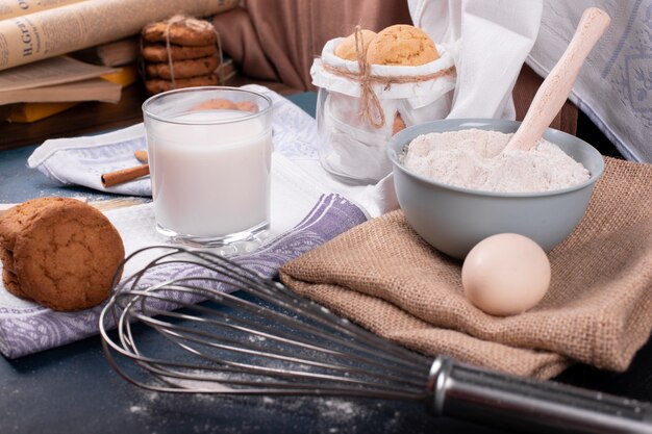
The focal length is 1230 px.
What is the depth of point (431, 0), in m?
0.945
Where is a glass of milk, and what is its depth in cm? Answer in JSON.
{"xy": [209, 163], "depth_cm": 76.7}
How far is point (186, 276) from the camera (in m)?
0.740
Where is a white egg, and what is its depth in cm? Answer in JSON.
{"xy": [505, 274], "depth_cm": 67.7}
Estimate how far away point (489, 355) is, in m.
0.656
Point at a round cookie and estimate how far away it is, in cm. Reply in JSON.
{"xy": [68, 257], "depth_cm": 71.0}
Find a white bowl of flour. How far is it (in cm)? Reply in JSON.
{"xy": [490, 183], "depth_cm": 73.0}
